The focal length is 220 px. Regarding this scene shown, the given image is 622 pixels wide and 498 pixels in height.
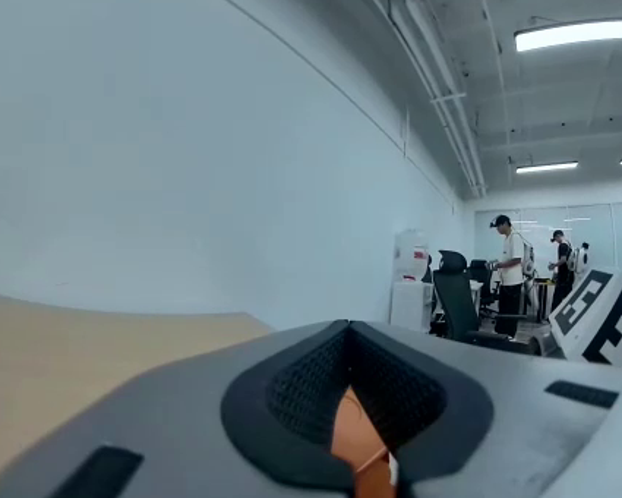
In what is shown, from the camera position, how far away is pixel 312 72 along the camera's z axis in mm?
1132

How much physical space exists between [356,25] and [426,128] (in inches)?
75.85

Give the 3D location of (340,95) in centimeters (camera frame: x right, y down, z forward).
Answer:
(17.9, -108.3, 133.1)

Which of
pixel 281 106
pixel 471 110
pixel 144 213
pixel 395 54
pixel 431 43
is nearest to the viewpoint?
pixel 144 213

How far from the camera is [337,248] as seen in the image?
1416 millimetres

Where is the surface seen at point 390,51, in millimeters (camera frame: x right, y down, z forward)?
(853, -2286, 1847)

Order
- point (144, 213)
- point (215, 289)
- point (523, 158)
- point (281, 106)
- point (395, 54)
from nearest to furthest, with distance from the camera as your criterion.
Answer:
point (144, 213) → point (215, 289) → point (281, 106) → point (395, 54) → point (523, 158)

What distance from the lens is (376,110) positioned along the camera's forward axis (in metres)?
1.699

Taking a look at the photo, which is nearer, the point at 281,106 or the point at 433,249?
the point at 281,106

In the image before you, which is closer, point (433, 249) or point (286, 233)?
point (286, 233)

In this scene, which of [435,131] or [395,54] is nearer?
[395,54]

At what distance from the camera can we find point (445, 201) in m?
3.479

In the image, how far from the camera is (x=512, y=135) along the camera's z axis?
3066 millimetres

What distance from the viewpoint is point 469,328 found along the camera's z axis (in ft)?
4.862

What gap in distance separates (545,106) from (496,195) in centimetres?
251.6

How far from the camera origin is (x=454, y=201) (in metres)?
4.055

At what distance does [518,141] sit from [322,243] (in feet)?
16.359

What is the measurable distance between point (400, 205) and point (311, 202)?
124.5 centimetres

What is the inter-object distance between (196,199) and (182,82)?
0.478 m

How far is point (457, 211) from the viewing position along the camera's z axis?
4.232 m

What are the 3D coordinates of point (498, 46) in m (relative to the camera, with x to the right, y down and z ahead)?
(1.761, -1.927, 1.104)

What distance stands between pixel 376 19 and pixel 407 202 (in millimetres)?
2028

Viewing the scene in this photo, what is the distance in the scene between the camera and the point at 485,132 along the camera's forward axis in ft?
11.236
